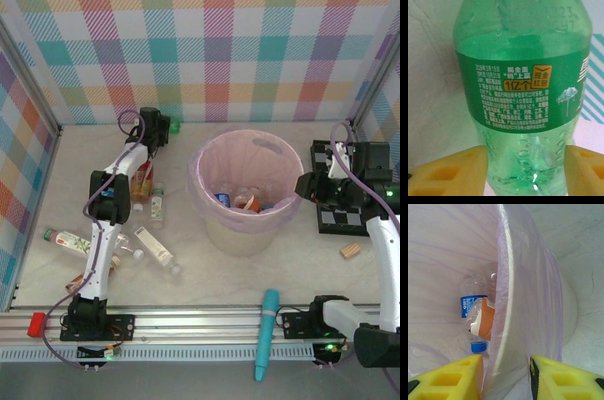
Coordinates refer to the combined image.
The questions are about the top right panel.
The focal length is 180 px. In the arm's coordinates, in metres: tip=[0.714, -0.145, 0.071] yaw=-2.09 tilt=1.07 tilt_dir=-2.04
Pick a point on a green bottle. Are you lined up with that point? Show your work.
Green bottle: pixel (521, 91)
Where the gripper would land if lowered straight down: (524, 155)
Gap right in the image ~ -0.011 m
Gap up in the image ~ 0.041 m
Image right, in the arm's axes = (cos(yaw), sin(yaw)) = (cos(-2.09), sin(-2.09)) = (-0.496, -0.868)
Image up, in the arm's axes = (-sin(yaw), cos(yaw)) = (0.868, -0.496)
Move = gap right * image right + gap up * image up = -0.011 * (-0.496, -0.868) + 0.041 * (0.868, -0.496) = (0.041, -0.011) m
Target = tip + move = (0.714, -0.145) + (0.041, -0.011) = (0.755, -0.156) m
Length of the move = sqrt(0.041**2 + (-0.011)**2) = 0.042 m
Lined up (within 0.02 m)? 0.042 >= 0.02, so no
